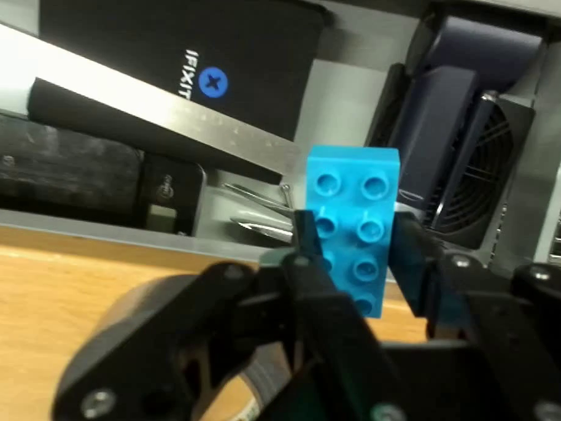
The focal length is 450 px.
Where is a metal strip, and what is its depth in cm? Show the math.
Position in the image: (245, 140)
Opposite edges: (96, 100), (109, 68)
Span in the image = sqrt((109 - 96)^2 + (100 - 68)^2) = 35 px
Real span ≈ 2.5 cm
Depth = focal length * real span / span in the image = 450 * 2.5 / 35 = 32.1 cm
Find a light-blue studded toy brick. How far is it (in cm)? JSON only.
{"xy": [351, 172], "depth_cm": 15.9}
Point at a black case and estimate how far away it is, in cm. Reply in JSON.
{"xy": [253, 37], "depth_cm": 33.7}
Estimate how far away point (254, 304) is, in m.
0.115
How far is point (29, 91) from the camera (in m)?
0.366
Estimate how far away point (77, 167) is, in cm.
35.1
